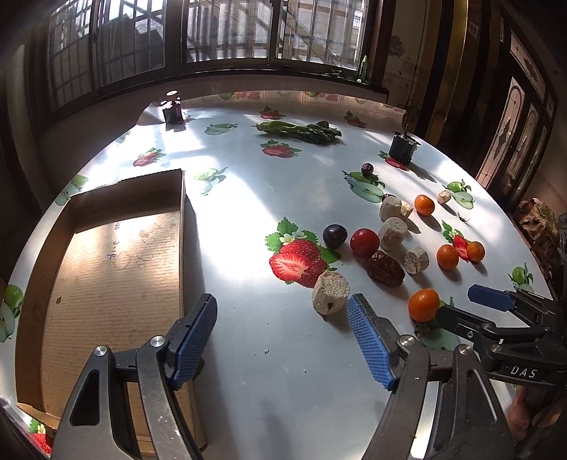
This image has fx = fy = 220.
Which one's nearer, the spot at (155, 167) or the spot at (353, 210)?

the spot at (353, 210)

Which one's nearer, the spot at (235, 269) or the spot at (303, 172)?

the spot at (235, 269)

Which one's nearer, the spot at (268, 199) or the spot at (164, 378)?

the spot at (164, 378)

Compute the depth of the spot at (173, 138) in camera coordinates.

42.4 centimeters

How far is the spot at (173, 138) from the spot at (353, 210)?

42.5 centimeters

